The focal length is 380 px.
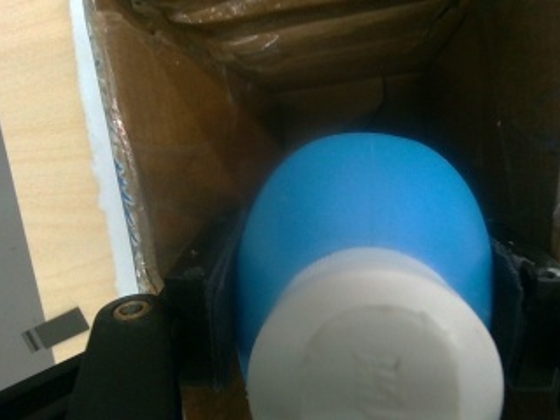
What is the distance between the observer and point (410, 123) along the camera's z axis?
228mm

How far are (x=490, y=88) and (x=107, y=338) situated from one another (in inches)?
4.73

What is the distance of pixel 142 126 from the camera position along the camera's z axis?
10.0 centimetres

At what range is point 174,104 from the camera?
115mm

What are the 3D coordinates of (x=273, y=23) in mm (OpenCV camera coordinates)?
(-2, -63, 129)

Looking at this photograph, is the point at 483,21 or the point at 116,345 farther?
the point at 483,21

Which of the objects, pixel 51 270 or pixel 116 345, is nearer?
pixel 116 345

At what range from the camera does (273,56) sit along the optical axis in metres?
0.16

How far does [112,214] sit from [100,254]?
3.8cm

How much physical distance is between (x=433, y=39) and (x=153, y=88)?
121mm

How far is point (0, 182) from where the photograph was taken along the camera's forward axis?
1.09 m

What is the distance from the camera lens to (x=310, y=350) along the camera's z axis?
2.26 inches

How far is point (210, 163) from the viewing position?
0.13 metres

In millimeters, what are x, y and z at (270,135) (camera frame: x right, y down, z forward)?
(-5, -41, 210)

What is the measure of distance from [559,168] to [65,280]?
0.34 m

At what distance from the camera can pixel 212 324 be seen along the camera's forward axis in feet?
0.25

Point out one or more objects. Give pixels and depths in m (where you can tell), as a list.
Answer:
- white cap (375,345): 0.056 m
- blue bottle (363,228)

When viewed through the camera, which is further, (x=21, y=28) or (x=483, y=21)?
(x=21, y=28)
